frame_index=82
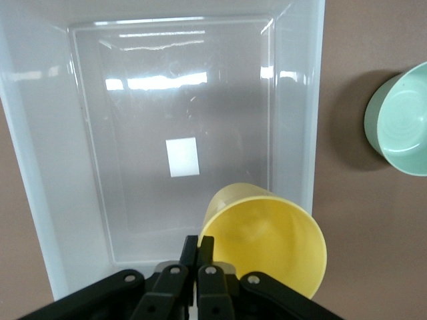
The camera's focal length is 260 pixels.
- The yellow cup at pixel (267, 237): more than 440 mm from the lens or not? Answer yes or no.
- No
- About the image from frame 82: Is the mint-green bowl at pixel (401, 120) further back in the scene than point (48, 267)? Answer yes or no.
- Yes
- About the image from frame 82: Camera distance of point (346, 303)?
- 374 mm
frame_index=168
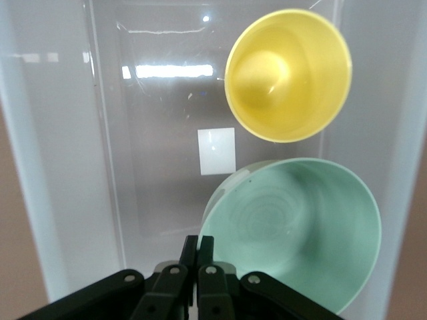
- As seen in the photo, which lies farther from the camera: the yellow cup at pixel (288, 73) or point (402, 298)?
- Point (402, 298)
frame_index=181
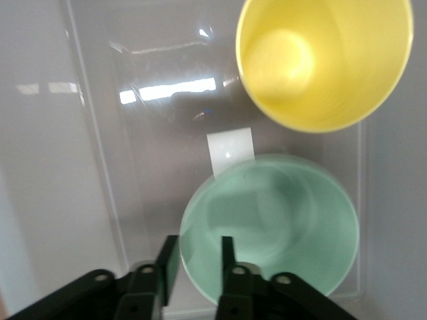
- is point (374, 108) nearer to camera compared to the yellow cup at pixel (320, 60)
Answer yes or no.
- Yes
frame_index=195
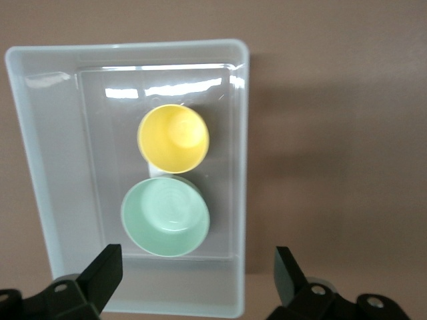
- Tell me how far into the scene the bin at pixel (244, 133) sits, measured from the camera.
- 265 mm
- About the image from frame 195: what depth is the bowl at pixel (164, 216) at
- 403 mm
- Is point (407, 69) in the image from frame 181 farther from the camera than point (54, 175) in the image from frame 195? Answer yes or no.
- No
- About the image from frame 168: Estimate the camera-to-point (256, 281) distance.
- 108 mm
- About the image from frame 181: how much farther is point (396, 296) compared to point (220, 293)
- 51 mm
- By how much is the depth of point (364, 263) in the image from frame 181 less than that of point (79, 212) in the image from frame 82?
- 52 mm
